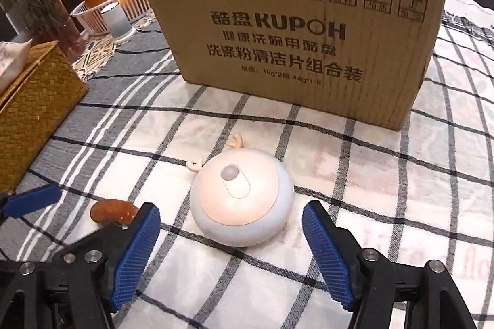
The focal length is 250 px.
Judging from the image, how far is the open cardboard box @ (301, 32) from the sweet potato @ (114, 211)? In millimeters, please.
Around 198 mm, point to point.
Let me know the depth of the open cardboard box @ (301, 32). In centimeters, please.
I'd estimate 15.5 cm.
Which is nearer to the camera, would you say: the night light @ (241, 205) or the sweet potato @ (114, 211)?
Should be the night light.
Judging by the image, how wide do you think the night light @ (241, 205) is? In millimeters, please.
That'd be about 68 mm.
